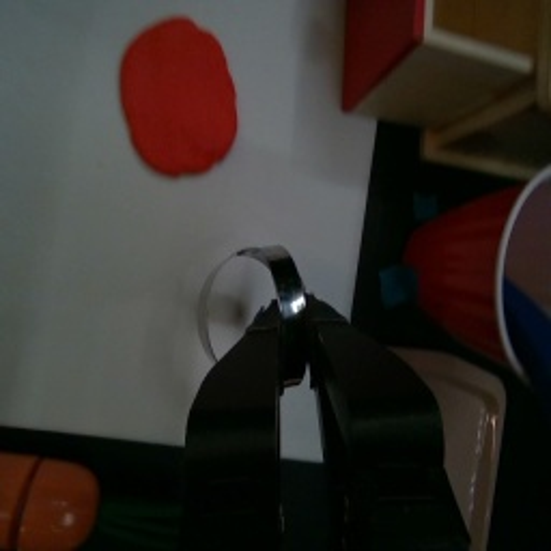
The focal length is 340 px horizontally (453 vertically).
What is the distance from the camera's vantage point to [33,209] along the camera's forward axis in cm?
20.3

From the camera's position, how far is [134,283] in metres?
0.219

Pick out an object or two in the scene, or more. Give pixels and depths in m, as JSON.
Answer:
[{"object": "flat red dough disc", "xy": [179, 97], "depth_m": 0.217}, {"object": "orange toy", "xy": [44, 500], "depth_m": 0.192}]

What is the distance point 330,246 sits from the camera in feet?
0.831

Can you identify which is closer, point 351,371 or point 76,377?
point 351,371

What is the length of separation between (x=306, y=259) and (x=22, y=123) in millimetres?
191

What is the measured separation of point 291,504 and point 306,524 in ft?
0.060

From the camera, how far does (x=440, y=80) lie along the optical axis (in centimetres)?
20.8

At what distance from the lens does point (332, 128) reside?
0.251 meters

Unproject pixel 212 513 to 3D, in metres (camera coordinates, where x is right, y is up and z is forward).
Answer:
(-0.013, -0.035, 0.067)

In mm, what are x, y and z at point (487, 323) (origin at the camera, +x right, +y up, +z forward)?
(125, -21, 196)

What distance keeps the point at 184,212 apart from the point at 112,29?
0.096 meters

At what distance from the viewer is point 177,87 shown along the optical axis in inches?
8.54

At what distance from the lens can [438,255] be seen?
0.782 ft

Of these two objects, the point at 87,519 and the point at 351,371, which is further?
the point at 87,519

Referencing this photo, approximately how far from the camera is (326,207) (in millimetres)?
252

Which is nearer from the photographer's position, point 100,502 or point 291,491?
point 100,502
